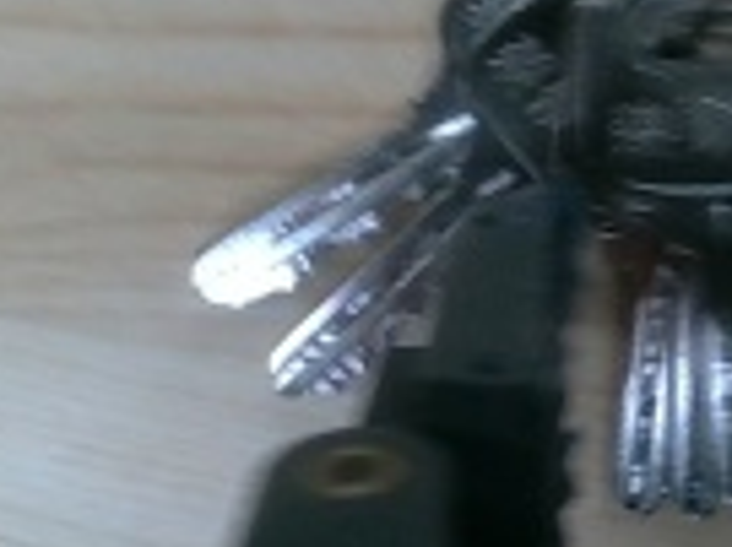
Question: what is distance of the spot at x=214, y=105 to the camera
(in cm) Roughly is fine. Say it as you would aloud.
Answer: Twelve centimetres

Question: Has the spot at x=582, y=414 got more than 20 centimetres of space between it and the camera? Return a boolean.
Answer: False

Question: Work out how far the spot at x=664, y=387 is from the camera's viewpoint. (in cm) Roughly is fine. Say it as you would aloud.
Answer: Nine centimetres

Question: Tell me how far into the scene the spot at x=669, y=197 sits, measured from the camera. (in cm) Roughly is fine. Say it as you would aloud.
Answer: Nine centimetres

